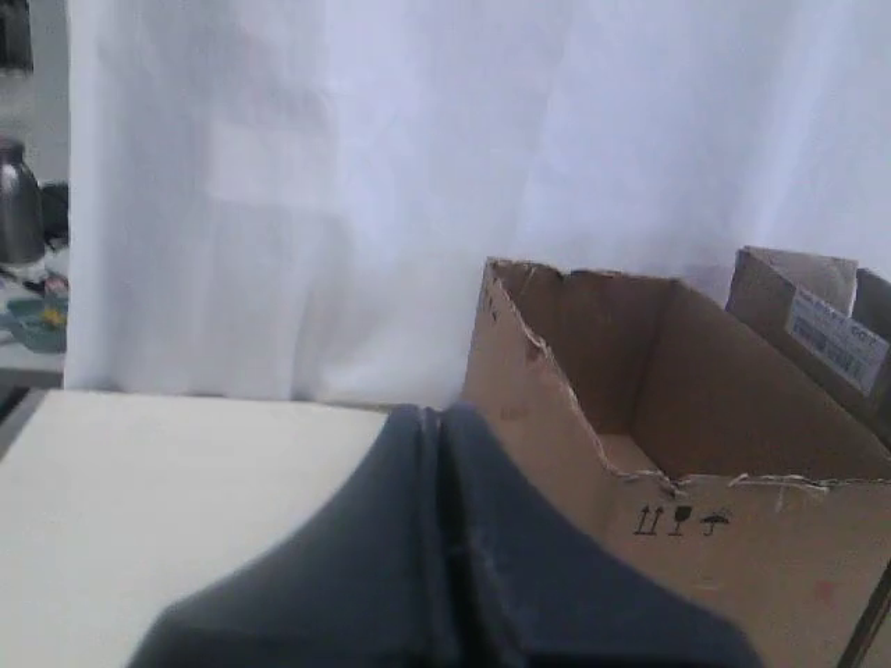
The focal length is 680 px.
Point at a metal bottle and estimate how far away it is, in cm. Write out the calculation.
Location: (20, 191)
Opposite edges: (22, 145), (22, 263)
Span in the image = 263 - 145 = 118 px
Real span ≈ 17.6 cm
Distance from the camera = focal length · real span / span in the image = 680 · 17.6 / 118 = 101.4 cm
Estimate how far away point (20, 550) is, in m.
0.53
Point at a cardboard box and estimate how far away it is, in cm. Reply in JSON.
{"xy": [660, 423], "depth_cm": 74.1}
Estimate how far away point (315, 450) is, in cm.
70.2
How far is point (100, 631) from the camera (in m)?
0.48
